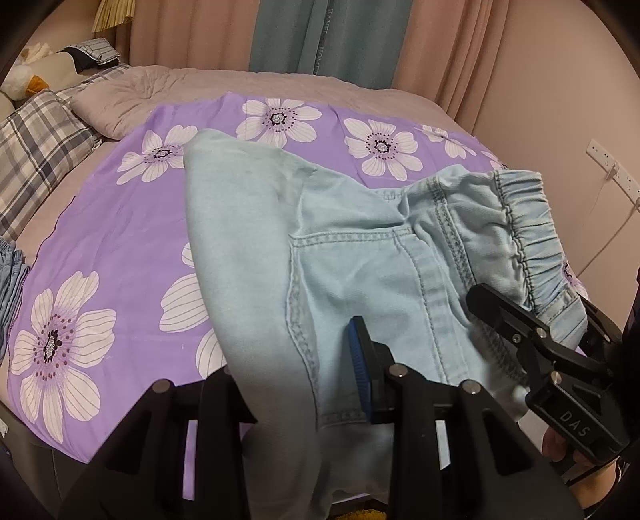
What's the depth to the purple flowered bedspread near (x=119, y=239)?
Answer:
Approx. 11.4 in
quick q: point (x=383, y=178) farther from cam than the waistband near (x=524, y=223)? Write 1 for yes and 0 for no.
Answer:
1
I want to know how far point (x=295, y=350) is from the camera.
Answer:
Approx. 3.3 in
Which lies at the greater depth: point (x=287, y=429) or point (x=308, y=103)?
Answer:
Point (x=308, y=103)
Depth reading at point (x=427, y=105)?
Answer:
Approx. 41.5 in
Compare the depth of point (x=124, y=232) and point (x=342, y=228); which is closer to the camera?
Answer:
Point (x=342, y=228)
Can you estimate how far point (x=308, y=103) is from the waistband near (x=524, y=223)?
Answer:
Approx. 27.0 in
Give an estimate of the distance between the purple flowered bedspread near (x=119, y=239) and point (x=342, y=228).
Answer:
Approx. 14.3 in
